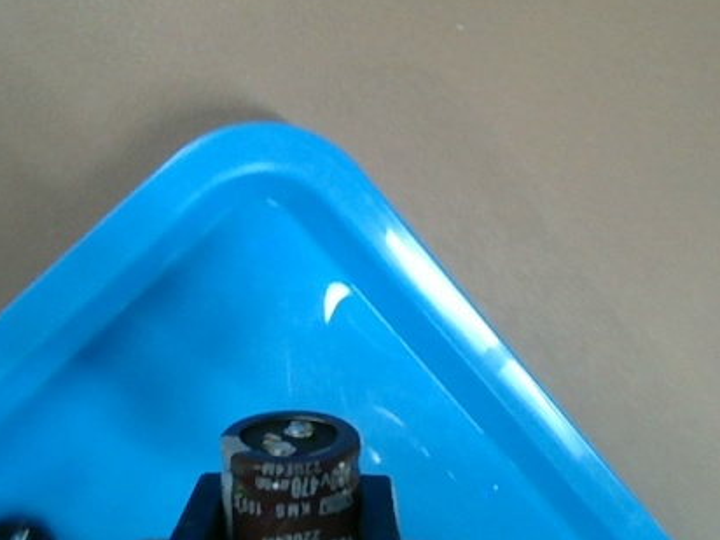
Operator: Which lies at the greater depth: the brown electrolytic capacitor at (289, 528) or point (460, 207)?
Robot: Point (460, 207) is deeper.
Operator: Report the depth value at point (273, 0). (Unit: cm)
Robot: About 20.8 cm from the camera.
Operator: Next: point (168, 432) or point (338, 512), which is closer to the camera?
Robot: The closer one is point (338, 512).
Operator: Depth of point (215, 532) from the viewer, in cm?
Robot: The camera is 13.7 cm from point (215, 532).
Operator: Please compute the straight-line distance between point (338, 512) and the brown electrolytic capacitor at (289, 528). (Unit: cm)
Robot: About 1.0 cm.
Operator: camera to point (547, 116) distance pls
(Unit: cm)
Robot: Around 23.0 cm.
Operator: I'd like to know the distance between point (547, 116) and point (617, 539). (Unit: cm)
Robot: Roughly 14.4 cm.
Operator: What's the z-distance of point (617, 539) from the camera, in cm?
Robot: That's 22.7 cm.
